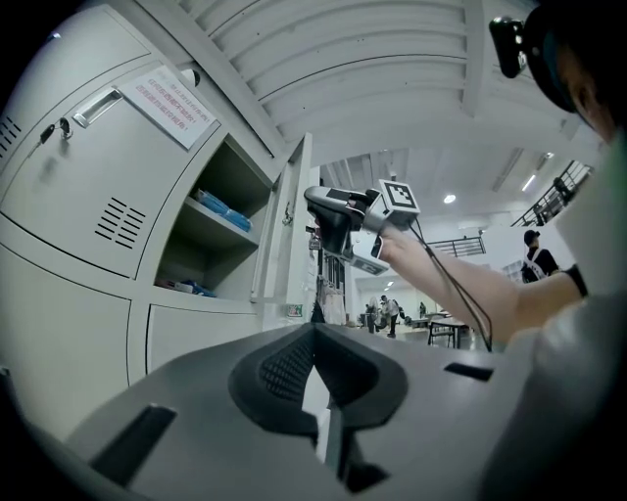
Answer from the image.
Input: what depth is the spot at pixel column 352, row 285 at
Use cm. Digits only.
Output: 516.0
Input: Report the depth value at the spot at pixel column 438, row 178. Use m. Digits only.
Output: 3.871
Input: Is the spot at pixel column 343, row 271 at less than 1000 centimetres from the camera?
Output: Yes.
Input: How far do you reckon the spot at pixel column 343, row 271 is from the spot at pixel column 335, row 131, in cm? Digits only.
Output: 457.6
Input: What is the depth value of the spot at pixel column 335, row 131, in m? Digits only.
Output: 1.081
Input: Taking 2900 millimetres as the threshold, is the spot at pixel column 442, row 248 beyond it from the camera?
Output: Yes.
